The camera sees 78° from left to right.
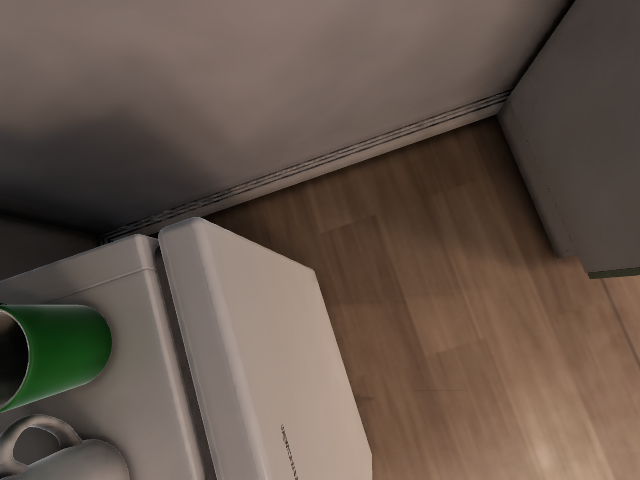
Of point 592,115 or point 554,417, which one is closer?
point 592,115

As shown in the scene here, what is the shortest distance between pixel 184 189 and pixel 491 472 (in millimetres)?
1144

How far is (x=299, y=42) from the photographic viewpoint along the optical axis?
2.121 ft

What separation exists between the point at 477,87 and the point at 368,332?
0.739m

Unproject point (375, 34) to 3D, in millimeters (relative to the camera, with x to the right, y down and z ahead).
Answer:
(97, -359, 687)

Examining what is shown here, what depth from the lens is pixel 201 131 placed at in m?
0.817

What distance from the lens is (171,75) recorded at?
62.8cm

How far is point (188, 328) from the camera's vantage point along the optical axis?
373 mm

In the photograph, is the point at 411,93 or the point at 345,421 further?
the point at 411,93

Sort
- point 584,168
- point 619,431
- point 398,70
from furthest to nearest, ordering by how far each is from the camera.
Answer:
point 619,431 > point 584,168 > point 398,70

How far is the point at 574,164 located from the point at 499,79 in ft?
0.957

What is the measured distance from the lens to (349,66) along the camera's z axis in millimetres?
756

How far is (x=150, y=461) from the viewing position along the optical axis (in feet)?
1.170

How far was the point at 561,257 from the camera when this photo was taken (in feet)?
3.643

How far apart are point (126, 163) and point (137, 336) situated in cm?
59.0

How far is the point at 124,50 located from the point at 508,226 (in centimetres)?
105.8

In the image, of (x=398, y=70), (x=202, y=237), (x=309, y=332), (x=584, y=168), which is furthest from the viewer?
(x=584, y=168)

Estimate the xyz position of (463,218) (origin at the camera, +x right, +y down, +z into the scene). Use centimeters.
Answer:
(43.2, -6.5, 118.5)

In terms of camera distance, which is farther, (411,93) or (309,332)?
(411,93)

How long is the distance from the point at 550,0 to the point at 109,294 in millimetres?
901

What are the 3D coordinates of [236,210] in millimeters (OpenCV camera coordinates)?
(-271, -96, 1279)

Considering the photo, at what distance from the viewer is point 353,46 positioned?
70.0 cm

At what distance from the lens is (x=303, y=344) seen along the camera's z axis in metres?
0.669
